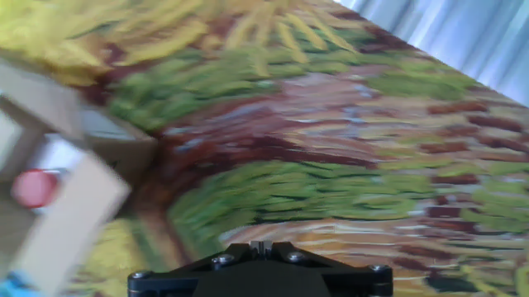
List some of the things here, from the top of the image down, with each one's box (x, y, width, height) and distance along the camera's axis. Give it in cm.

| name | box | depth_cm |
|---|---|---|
| blue object | [334, 0, 195, 106] | 38.2 |
| open cardboard box | [0, 59, 156, 238] | 32.0 |
| red round lid | [12, 169, 47, 40] | 32.2 |

